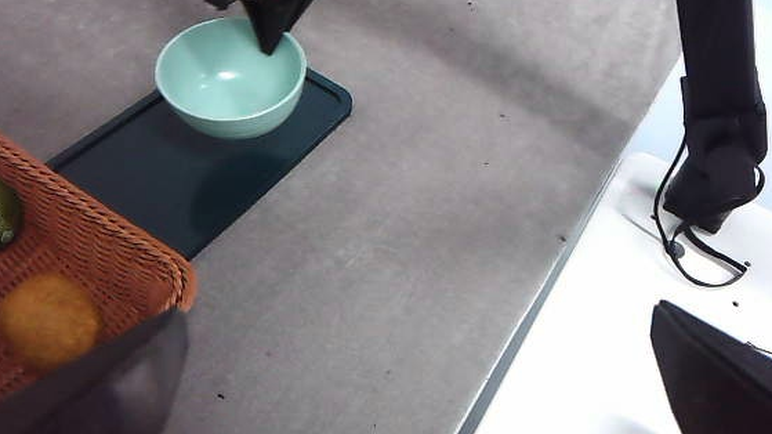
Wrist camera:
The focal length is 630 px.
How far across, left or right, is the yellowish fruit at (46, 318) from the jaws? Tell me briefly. Roughly 251mm left for the yellowish fruit at (46, 318).
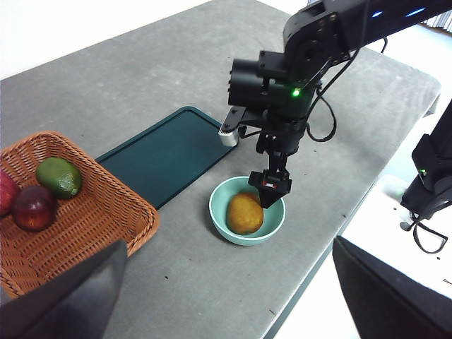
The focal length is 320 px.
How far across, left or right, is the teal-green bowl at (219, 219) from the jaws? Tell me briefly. Roughly 20mm left for the teal-green bowl.
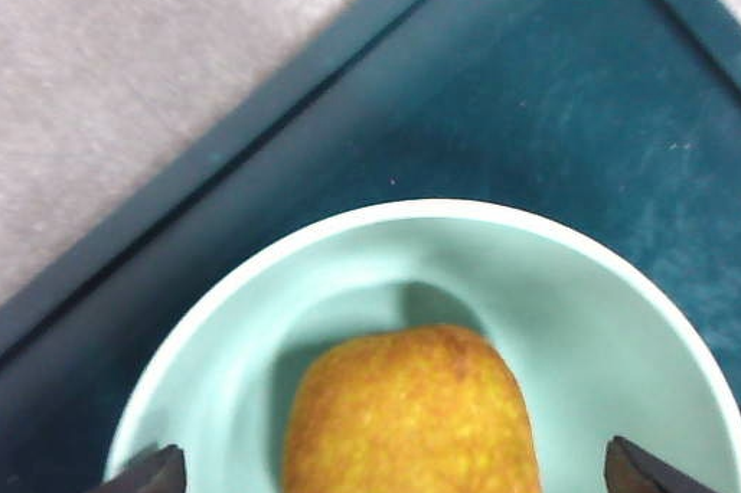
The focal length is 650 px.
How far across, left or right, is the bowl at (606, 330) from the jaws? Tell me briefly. Roughly 46mm right for the bowl at (606, 330).
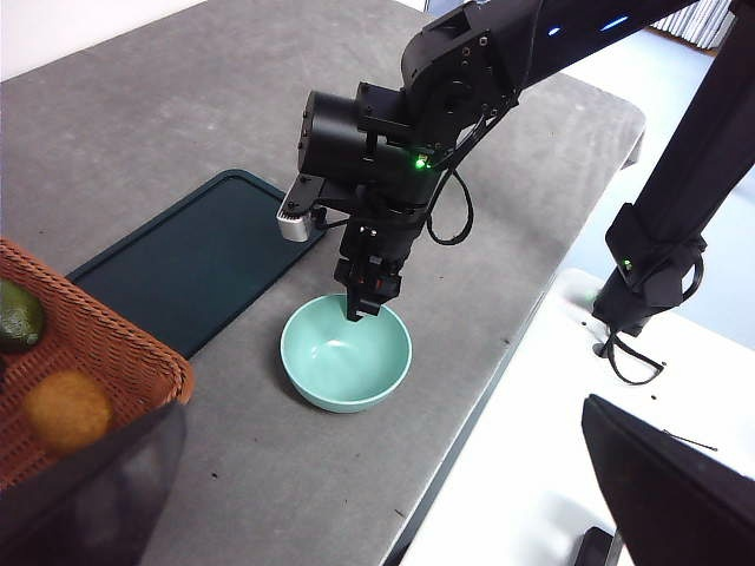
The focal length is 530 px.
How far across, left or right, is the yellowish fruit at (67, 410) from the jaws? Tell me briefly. Roughly 249mm left for the yellowish fruit at (67, 410).
